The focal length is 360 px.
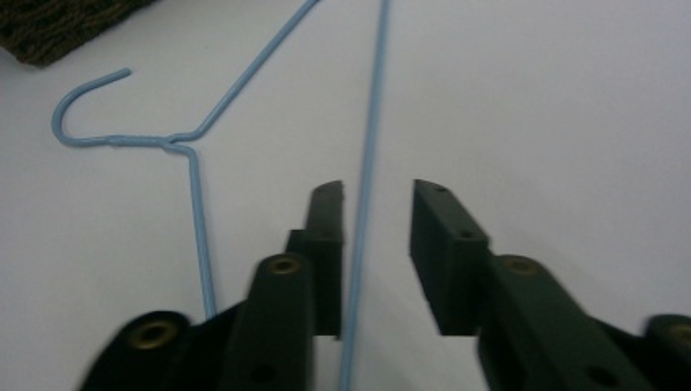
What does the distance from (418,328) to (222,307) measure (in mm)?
91

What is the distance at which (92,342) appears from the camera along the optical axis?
167 mm

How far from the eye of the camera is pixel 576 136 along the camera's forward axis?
185mm

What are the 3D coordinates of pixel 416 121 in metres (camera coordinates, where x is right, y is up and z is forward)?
(0.040, 0.041, 0.197)

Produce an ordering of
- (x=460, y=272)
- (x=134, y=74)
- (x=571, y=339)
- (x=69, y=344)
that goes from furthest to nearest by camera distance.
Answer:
(x=134, y=74) > (x=69, y=344) > (x=460, y=272) > (x=571, y=339)

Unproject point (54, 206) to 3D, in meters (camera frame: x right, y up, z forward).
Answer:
(-0.164, -0.006, 0.198)

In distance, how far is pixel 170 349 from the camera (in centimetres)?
5.8

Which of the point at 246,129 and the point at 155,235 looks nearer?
the point at 155,235

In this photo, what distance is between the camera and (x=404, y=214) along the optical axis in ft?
0.579

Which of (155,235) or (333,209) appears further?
(155,235)

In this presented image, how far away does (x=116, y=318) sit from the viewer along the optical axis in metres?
0.170

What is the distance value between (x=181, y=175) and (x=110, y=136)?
56 millimetres

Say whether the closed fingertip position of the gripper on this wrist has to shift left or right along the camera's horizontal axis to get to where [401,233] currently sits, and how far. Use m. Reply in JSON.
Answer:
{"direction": "right", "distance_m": 0.019}

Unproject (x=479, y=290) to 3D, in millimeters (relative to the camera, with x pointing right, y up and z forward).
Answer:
(28, -20, 73)

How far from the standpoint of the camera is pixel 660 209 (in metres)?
0.165

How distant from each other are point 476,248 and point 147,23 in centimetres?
27.7

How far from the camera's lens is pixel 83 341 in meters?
0.168

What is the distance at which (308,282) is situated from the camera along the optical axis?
6.8cm

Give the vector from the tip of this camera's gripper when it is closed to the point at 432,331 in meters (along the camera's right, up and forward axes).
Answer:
(0.029, -0.053, 0.042)

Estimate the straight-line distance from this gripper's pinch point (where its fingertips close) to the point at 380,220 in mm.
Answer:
65

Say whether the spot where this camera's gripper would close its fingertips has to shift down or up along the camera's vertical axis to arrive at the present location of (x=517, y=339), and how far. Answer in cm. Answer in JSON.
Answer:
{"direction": "down", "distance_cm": 1.6}

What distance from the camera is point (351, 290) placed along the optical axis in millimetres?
164

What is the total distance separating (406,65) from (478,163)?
0.076 metres

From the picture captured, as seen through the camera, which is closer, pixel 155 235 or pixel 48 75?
pixel 155 235

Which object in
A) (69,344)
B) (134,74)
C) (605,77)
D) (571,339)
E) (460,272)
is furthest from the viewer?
(134,74)

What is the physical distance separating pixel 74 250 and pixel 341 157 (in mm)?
151
